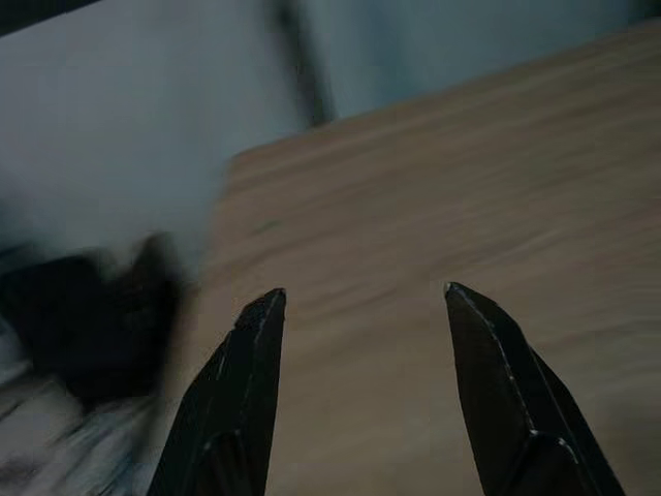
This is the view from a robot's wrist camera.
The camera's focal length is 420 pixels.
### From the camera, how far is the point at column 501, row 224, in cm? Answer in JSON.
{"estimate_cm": 36.1}

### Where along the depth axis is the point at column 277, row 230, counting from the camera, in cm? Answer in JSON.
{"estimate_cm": 46.4}

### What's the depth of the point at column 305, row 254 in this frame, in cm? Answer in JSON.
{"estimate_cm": 41.1}

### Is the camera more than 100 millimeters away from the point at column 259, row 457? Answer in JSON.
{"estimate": false}

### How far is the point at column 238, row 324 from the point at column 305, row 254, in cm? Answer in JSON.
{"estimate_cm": 32.1}

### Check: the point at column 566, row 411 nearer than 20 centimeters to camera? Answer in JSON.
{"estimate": true}

